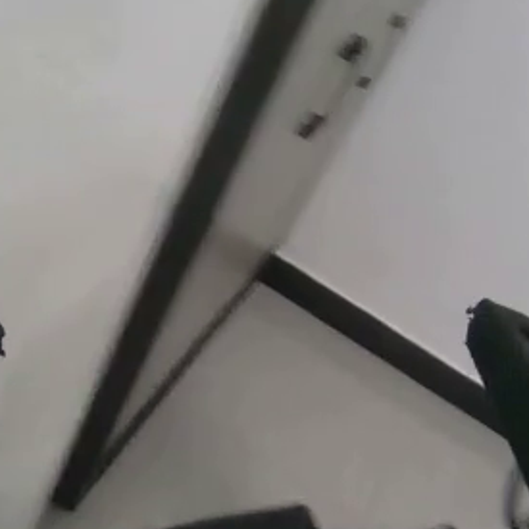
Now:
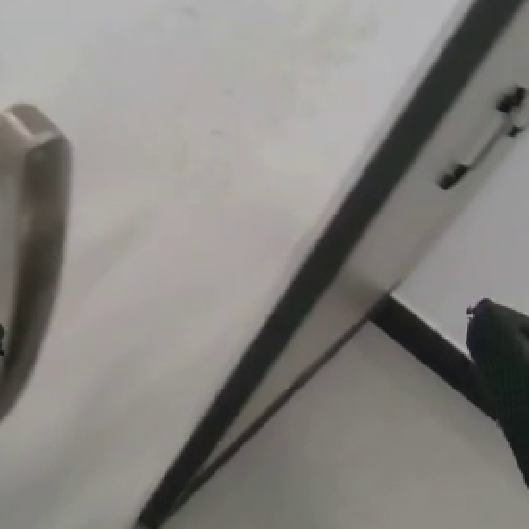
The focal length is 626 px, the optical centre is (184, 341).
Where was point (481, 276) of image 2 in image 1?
[356, 226]
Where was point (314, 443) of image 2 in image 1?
[221, 405]
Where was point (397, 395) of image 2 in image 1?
[294, 349]
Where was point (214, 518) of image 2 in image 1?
[133, 490]
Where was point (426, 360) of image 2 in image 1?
[316, 313]
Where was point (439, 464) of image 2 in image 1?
[340, 408]
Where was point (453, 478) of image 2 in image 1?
[354, 419]
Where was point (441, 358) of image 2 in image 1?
[330, 310]
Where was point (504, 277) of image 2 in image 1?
[376, 225]
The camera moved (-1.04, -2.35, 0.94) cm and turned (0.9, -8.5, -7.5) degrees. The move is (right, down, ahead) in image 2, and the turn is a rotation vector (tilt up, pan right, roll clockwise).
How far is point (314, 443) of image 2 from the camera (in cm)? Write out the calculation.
In image 1: (221, 405)
Lens distortion: small
Corrected for the turn = (221, 405) rotated by (-0.9, 8.5, 7.5) degrees = (306, 427)
Shift in y = 427 − 443 = -16 px
Pixels from centre = 427 − 341 = 86 px
Depth = (focal length × move down − pixels from centre × move ahead) ÷ shift = (626 × (-2.35) − 86 × 0.94) ÷ (-16) = (-1471.1 − 80.84) ÷ (-16) = -1551.94 ÷ (-16) = 97.0 cm
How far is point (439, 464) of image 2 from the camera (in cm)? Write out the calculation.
In image 1: (340, 408)
Lens distortion: small
Corrected for the turn = (340, 408) rotated by (-0.9, 8.5, 7.5) degrees = (432, 449)
Shift in y = 449 − 464 = -15 px
Pixels from centre = 449 − 341 = 108 px
Depth = (focal length × move down − pixels from centre × move ahead) ÷ shift = (626 × (-2.35) − 108 × 0.94) ÷ (-15) = (-1471.1 − 101.52) ÷ (-15) = -1572.62 ÷ (-15) = 104.8 cm
